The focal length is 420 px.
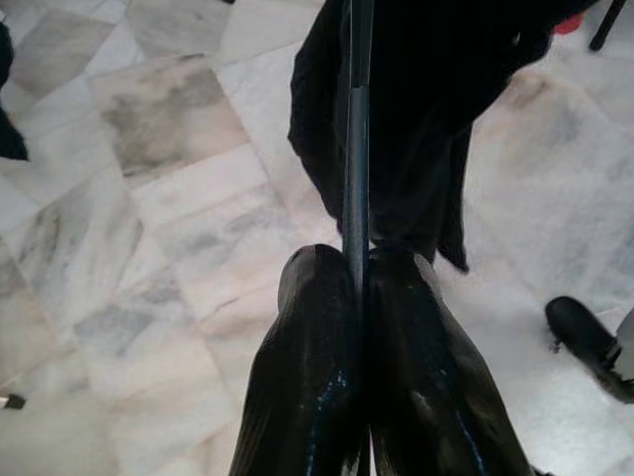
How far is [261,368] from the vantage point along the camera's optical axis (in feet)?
0.21

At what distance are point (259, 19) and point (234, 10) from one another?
0.231 feet

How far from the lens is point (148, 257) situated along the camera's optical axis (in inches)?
33.83

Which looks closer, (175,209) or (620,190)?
(620,190)

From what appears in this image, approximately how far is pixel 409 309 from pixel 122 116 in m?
1.05

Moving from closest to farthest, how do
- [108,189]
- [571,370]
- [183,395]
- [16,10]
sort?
[571,370], [183,395], [108,189], [16,10]

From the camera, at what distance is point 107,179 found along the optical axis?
3.036 ft

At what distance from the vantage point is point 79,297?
34.40 inches

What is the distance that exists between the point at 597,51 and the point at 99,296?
1.14 meters

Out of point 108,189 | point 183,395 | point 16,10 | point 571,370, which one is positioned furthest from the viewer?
point 16,10

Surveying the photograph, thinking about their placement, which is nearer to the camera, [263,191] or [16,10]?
[263,191]

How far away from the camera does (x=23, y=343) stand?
0.88m

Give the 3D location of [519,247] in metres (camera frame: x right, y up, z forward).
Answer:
(0.372, -0.017, 0.745)

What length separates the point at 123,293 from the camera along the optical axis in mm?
853

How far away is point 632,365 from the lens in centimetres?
55.3

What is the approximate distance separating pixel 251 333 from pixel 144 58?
2.297 feet

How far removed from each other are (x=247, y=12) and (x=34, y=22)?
1.964 ft

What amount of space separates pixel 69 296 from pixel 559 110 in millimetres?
1081

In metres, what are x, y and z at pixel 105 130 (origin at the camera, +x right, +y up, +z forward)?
(-0.488, 0.249, 0.958)

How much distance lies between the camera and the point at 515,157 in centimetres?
79.6

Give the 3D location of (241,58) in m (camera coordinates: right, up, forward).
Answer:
(-0.169, 0.404, 0.930)

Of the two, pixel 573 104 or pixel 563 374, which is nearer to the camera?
pixel 563 374

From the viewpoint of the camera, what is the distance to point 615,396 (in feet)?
2.07
